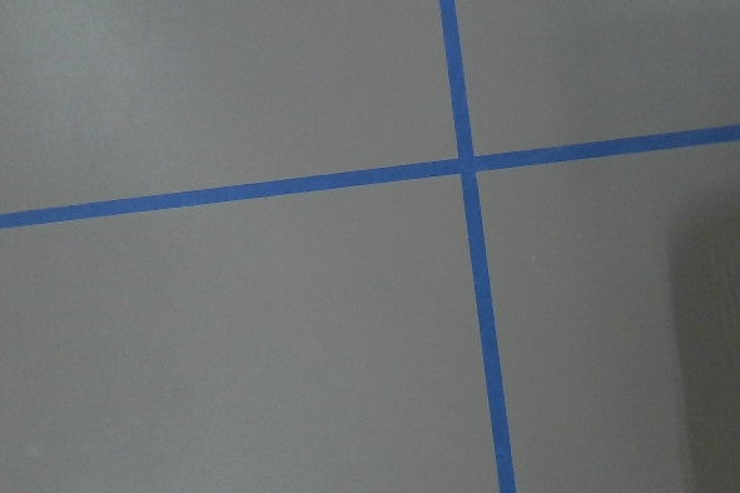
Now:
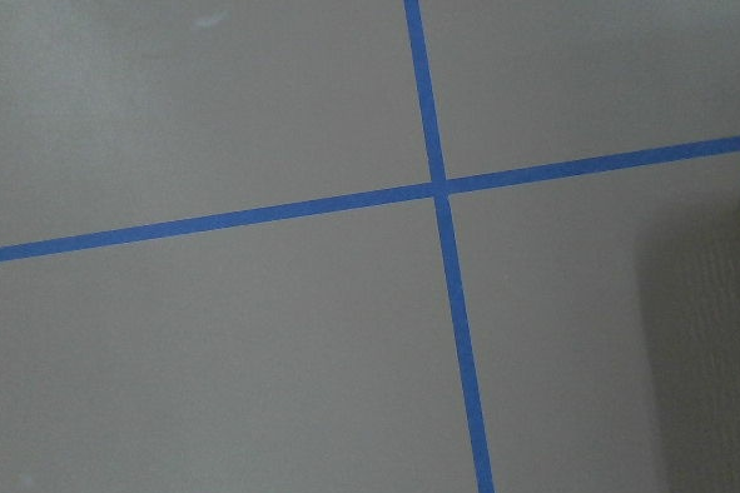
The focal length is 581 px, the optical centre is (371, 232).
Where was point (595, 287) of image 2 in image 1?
[625, 271]
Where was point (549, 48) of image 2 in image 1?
[585, 22]
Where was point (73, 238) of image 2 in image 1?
[85, 206]
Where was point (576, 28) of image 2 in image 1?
[614, 2]
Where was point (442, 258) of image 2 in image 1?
[467, 237]
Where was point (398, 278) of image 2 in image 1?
[421, 256]
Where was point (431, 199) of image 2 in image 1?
[458, 176]
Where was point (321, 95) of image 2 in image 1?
[346, 65]
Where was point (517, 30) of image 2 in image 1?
[553, 3]
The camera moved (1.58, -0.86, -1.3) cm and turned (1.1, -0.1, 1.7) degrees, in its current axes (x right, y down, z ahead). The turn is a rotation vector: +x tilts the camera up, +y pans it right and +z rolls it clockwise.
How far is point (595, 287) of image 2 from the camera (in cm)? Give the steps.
Same point in image 1: (625, 271)
Lens distortion: small
With the camera's turn undone = (625, 271) rotated by (-1.1, 0.1, -1.7) degrees = (628, 275)
Disparity in x = 628 - 595 = 33 px
Pixels from centre = 628 - 371 = 257 px
Depth = (focal length * move right - pixels from centre * move ahead) / disparity = (581 * 1.58 - 257 * (-1.3)) / 33 = (917.98 - (-334.1)) / 33 = 1252.08 / 33 = 37.9 cm
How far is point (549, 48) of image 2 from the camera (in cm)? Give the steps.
Same point in image 1: (585, 22)
Lens distortion: small
With the camera's turn undone = (585, 22) rotated by (-1.1, 0.1, -1.7) degrees = (579, 28)
Disparity in x = 579 - 549 = 30 px
Pixels from centre = 579 - 371 = 208 px
Depth = (focal length * move right - pixels from centre * move ahead) / disparity = (581 * 1.58 - 208 * (-1.3)) / 30 = (917.98 - (-270.4)) / 30 = 1188.38 / 30 = 39.6 cm
